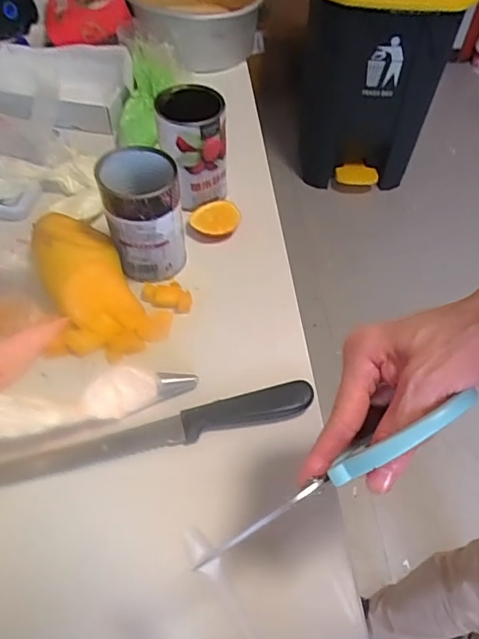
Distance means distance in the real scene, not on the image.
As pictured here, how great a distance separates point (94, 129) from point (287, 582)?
1.978 feet

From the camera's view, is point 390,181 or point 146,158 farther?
point 390,181

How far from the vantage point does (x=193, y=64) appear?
767mm

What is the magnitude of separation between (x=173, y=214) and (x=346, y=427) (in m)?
0.286

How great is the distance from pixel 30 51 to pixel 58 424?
0.584 meters

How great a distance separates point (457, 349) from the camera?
0.260 m

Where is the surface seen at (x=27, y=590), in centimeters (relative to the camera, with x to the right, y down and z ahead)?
(-15.0, 19.3, 33.9)

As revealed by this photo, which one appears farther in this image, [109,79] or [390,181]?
[390,181]

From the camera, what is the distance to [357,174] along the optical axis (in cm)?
185.5

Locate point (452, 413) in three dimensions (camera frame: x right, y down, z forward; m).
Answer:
(0.113, 0.050, 0.249)

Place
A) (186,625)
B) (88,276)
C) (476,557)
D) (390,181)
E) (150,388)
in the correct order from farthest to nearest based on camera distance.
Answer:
(390,181)
(476,557)
(88,276)
(150,388)
(186,625)

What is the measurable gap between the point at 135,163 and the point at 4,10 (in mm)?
513

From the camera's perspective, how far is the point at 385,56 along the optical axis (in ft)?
5.230

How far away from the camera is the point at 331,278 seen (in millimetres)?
2138

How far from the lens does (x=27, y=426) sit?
0.396 meters

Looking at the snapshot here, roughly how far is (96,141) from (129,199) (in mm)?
288

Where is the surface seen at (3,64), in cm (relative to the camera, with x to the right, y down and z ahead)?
(-31.1, -33.3, 71.7)

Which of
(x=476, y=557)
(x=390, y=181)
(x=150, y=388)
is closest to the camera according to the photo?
(x=150, y=388)

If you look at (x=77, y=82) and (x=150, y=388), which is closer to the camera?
(x=150, y=388)

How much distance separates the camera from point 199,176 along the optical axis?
56.9 cm

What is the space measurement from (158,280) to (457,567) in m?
0.553

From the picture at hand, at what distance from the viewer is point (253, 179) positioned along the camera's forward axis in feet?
3.375

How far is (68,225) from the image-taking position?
1.671 feet
